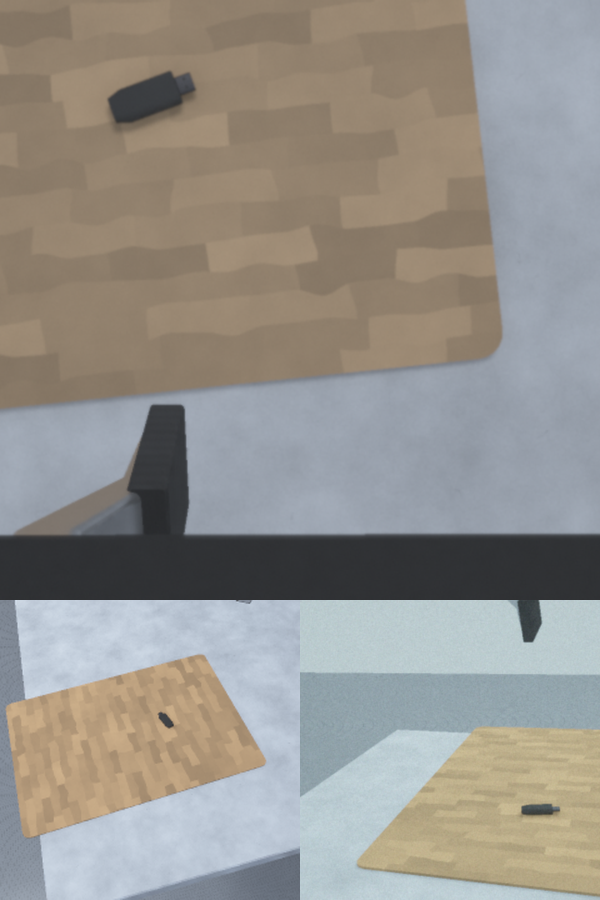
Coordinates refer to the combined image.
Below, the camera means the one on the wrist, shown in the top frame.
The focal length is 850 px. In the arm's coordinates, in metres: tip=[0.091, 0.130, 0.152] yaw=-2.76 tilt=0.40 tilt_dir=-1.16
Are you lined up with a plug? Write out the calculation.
Plug: at (149, 96)
Where the gripper would land: (346, 384)
Error right in the picture: about -0.081 m
Error up in the picture: about 0.120 m
Picture right, in the arm's axes = (cos(yaw), sin(yaw)) = (cos(-2.76), sin(-2.76)) = (-0.928, -0.372)
Picture up, in the arm's axes = (-sin(yaw), cos(yaw)) = (0.372, -0.928)
Move = error right * picture right + error up * picture up = -0.081 * (-0.928, -0.372) + 0.120 * (0.372, -0.928) = (0.120, -0.081) m
Goal = tip + move = (0.091, 0.130) + (0.120, -0.081) = (0.211, 0.049) m
Distance to move = sqrt(0.120^2 + (-0.081)^2) = 0.145 m
Lined up (within 0.02 m)? 0.145 >= 0.02, so no
